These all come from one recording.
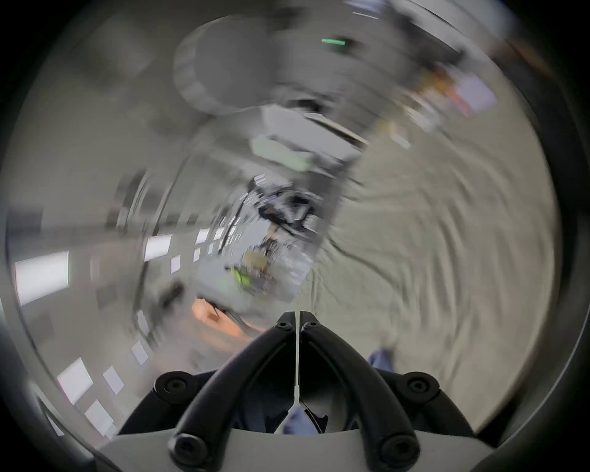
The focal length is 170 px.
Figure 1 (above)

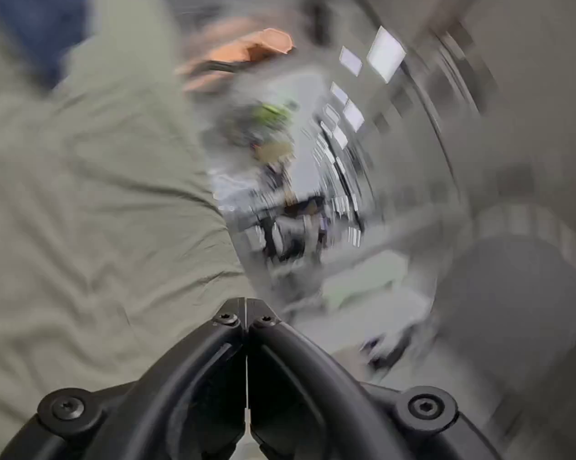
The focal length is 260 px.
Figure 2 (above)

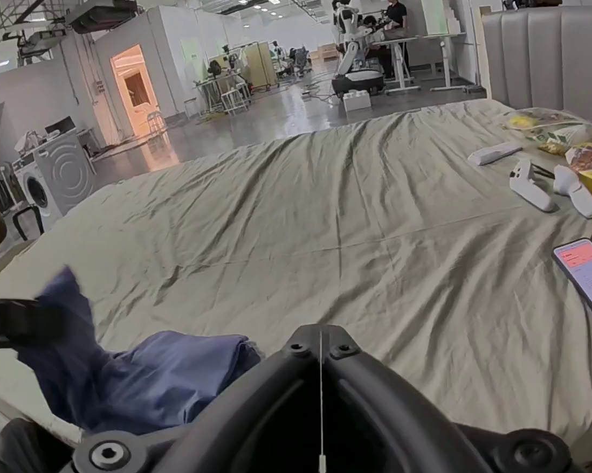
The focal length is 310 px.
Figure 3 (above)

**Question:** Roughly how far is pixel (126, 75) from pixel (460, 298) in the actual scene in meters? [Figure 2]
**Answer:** That's roughly 1.63 m.

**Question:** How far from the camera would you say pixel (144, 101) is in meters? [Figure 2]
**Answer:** The depth is 0.68 m.

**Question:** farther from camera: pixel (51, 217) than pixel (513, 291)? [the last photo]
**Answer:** yes

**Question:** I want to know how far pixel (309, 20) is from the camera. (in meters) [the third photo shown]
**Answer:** About 5.95 m.

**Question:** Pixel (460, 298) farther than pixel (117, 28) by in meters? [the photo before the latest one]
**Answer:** That's about 0.56 m.

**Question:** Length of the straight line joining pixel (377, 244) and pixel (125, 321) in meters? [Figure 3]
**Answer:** approx 0.46 m

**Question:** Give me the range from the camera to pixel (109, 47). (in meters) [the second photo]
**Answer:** Close to 0.47 m.

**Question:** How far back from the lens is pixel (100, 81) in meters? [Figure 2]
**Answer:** The depth is 0.43 m.

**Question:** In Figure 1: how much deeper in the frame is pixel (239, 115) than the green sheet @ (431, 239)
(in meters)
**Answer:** Pixel (239, 115) is 5.21 m farther back.

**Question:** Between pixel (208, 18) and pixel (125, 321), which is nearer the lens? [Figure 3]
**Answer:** Pixel (125, 321) is the nearer one.

